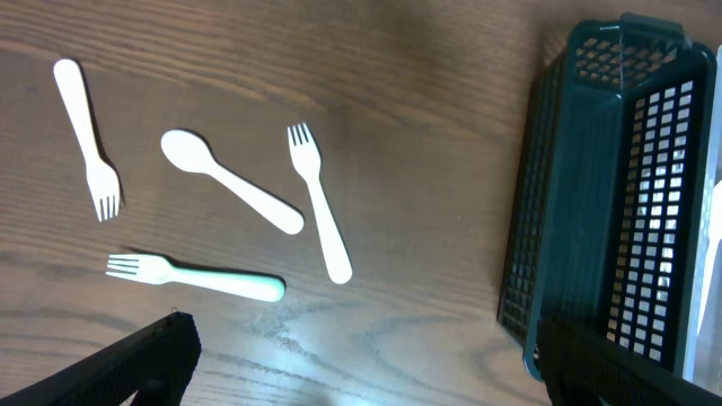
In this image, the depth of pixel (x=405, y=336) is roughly 35.8cm.
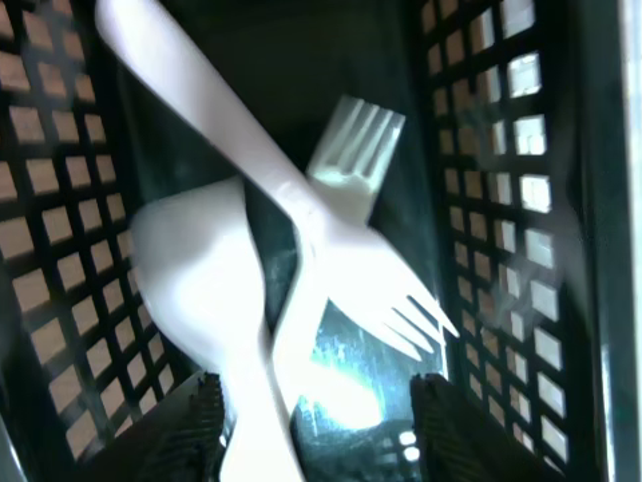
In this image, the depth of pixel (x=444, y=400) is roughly 7.7cm.
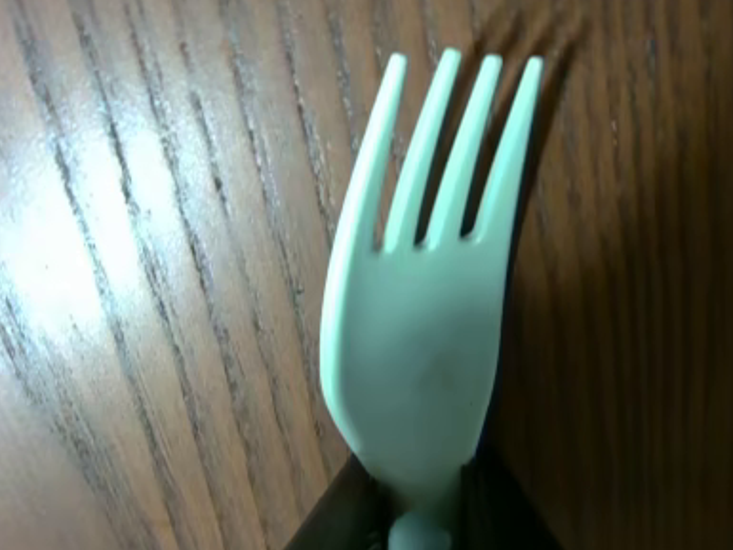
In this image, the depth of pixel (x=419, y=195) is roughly 7.7cm.
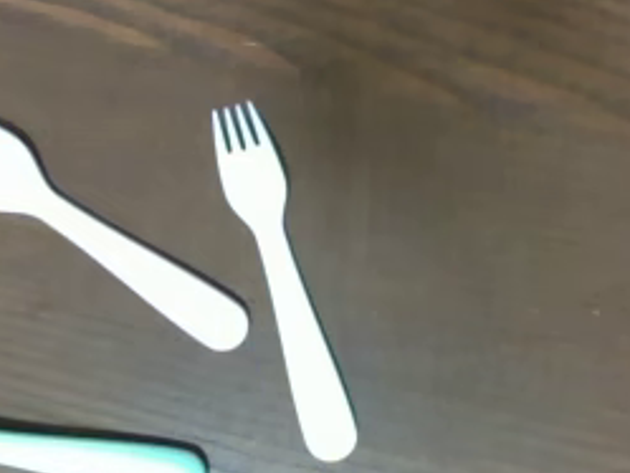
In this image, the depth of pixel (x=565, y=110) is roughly 36.8cm.
